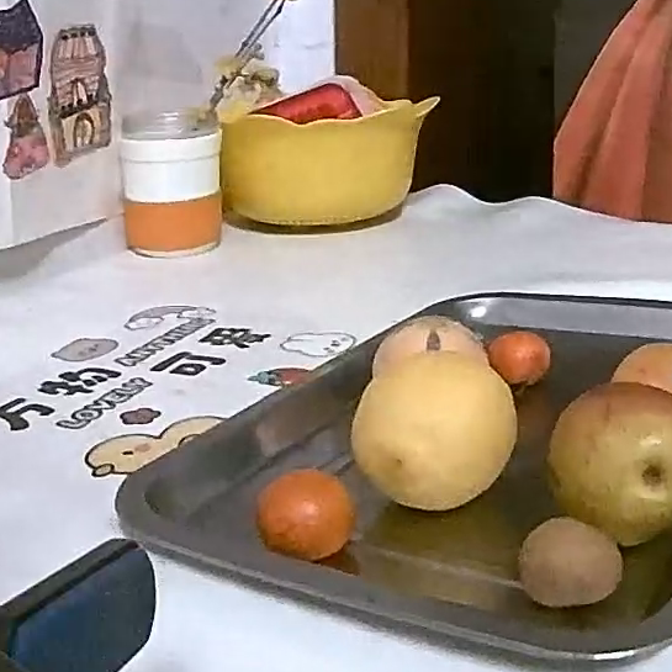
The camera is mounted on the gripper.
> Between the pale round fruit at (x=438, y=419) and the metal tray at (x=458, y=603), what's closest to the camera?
metal tray
